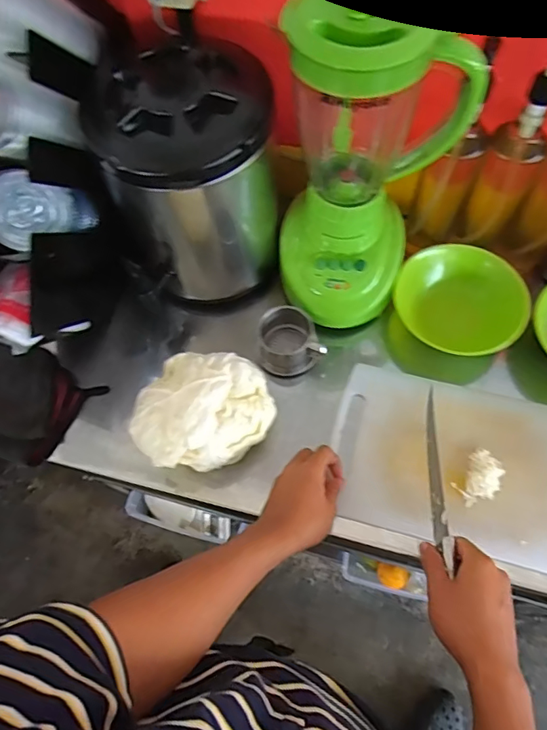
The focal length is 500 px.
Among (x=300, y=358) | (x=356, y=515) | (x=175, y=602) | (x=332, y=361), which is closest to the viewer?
(x=175, y=602)

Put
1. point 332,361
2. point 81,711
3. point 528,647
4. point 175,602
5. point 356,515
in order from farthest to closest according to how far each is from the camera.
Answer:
point 528,647 > point 332,361 > point 356,515 > point 175,602 > point 81,711

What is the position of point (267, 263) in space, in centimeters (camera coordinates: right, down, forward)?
(-0.9, -14.8, 72.4)

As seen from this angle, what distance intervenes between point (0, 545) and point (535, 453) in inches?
58.68

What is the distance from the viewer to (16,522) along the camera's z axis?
1.454m

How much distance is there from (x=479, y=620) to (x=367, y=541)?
171 mm

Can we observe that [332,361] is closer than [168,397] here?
No

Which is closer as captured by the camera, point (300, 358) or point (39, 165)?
point (39, 165)

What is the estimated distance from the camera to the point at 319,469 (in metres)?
0.570

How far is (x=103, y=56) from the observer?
60.3 centimetres

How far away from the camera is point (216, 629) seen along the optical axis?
0.433 metres

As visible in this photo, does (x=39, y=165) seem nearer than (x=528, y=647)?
Yes

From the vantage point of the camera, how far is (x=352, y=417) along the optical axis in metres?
0.660

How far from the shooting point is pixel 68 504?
1.397 m

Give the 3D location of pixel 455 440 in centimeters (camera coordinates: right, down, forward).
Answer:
(23.1, 9.6, 62.8)

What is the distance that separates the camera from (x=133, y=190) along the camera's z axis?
1.942ft

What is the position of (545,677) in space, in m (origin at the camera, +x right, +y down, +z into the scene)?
(0.641, 0.735, 1.167)

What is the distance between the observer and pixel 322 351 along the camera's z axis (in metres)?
0.668

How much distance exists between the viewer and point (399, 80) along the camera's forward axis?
1.483ft

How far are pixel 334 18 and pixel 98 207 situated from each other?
1.232 feet

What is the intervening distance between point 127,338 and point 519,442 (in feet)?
1.840

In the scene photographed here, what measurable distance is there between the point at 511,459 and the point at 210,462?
0.372 m

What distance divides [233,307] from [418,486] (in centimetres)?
39.4
